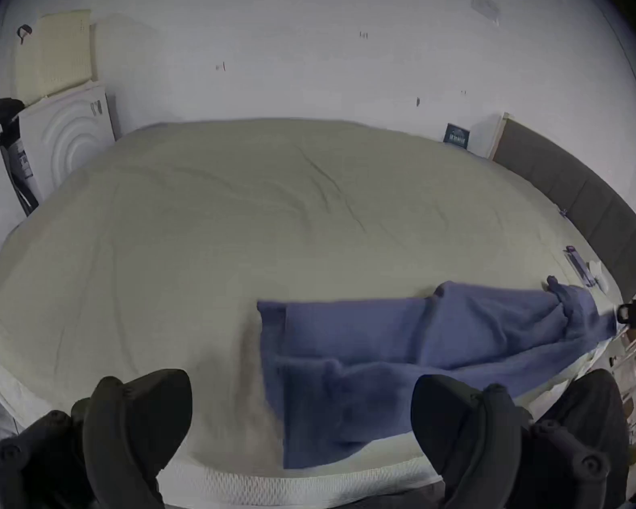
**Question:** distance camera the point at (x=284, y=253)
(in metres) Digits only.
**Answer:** 0.263

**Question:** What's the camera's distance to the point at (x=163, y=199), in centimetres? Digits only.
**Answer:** 32.5

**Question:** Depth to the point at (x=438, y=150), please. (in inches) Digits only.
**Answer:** 32.6

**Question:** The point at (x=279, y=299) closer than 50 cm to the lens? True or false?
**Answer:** true

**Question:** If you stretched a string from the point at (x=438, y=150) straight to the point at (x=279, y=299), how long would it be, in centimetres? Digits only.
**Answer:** 95.5

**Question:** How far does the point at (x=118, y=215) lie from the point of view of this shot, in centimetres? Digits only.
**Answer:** 29.0

